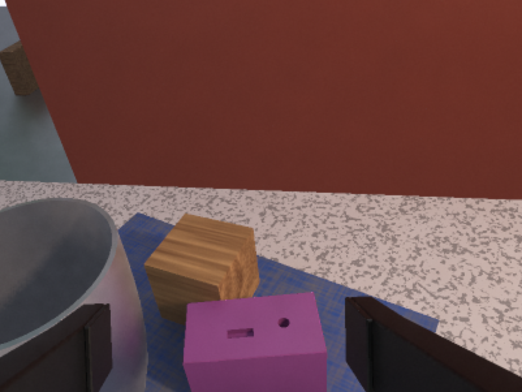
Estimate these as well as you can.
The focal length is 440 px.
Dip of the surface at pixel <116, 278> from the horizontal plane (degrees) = 90
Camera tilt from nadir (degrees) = 53
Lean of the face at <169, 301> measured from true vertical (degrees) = 0
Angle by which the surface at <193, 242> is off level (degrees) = 0
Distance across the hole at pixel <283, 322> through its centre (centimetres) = 0.6
